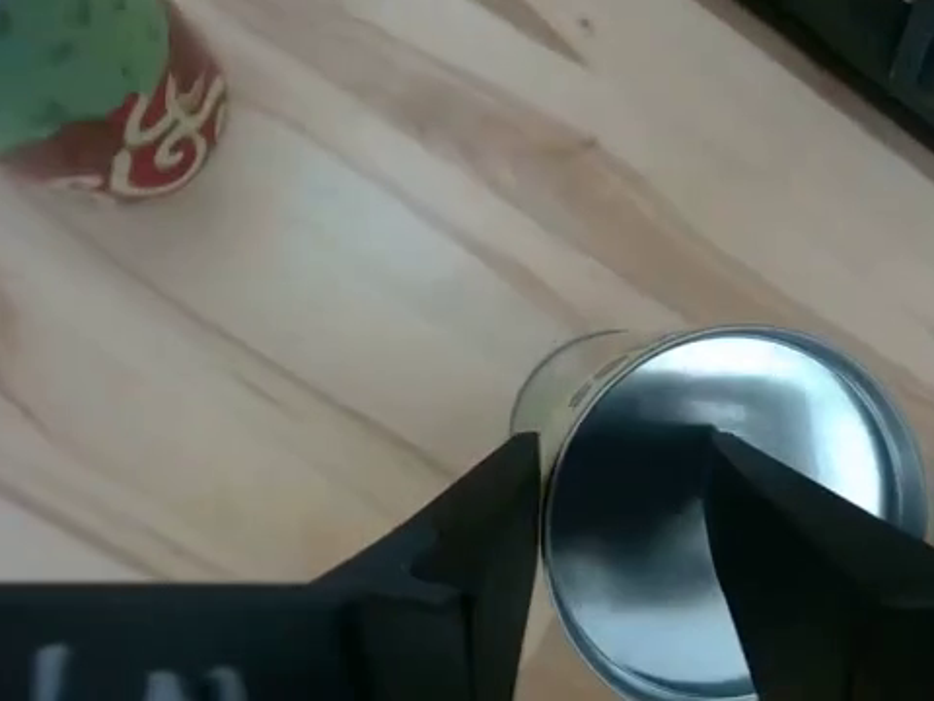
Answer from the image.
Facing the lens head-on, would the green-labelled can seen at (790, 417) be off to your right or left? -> Left
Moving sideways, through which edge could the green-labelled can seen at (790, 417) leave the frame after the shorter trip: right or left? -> Right
